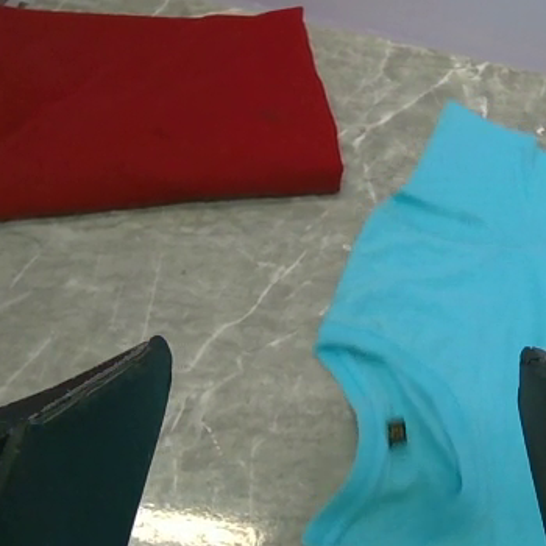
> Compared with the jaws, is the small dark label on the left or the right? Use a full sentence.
To reach the small dark label, the hand has to go right.
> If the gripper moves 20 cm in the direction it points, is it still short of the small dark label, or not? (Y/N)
N.
